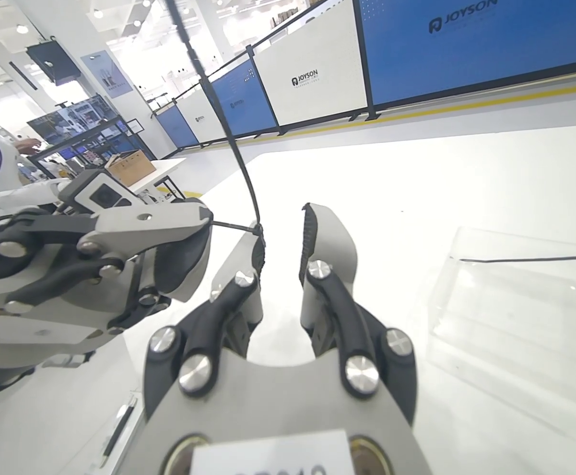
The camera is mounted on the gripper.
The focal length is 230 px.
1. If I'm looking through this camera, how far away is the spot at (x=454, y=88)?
The distance from the camera to the spot at (x=454, y=88) is 1.7 m.
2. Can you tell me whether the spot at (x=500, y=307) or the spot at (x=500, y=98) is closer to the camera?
Between the spot at (x=500, y=307) and the spot at (x=500, y=98), the lens is nearest to the spot at (x=500, y=307).
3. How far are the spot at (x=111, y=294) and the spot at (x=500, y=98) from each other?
Measured point to point, the spot at (x=111, y=294) and the spot at (x=500, y=98) are 2.4 m apart.
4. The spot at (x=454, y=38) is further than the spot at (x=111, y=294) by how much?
Behind the spot at (x=111, y=294), at a greater camera distance, sits the spot at (x=454, y=38), by 1.3 m.
